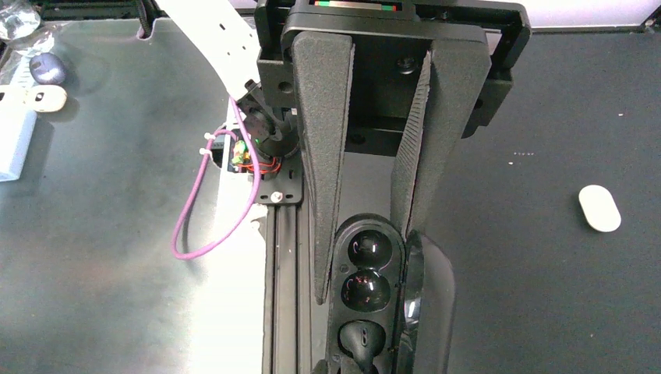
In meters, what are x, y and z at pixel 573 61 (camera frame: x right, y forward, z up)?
(0.450, 0.609, 0.232)

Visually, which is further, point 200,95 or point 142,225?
point 200,95

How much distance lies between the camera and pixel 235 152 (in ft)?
1.68

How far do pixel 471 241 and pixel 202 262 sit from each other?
36.5cm

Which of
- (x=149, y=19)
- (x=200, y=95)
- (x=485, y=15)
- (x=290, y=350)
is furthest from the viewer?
(x=149, y=19)

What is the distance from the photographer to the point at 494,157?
51.9 cm

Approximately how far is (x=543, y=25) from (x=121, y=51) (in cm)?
85.1

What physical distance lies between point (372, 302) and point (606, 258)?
1.628 ft

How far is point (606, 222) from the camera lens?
461 millimetres

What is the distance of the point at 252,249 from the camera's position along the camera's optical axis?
1.487 ft

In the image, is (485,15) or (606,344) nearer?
(485,15)

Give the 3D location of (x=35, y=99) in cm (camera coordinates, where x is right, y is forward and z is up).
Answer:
(-46.3, 53.1, 14.1)

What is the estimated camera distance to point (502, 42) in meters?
0.14

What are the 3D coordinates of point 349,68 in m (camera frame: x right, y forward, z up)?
(0.008, 0.121, 0.043)

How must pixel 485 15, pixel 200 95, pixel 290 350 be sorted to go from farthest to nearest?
pixel 200 95 > pixel 290 350 > pixel 485 15

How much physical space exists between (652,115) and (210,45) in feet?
2.29

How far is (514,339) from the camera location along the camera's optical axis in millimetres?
409

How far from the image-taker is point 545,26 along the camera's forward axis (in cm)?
71.9

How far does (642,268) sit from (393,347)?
52.4cm

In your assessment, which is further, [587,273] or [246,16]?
[246,16]

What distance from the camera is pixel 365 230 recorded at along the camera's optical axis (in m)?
0.12

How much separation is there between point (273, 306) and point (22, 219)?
37.8cm

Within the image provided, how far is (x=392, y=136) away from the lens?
157 millimetres
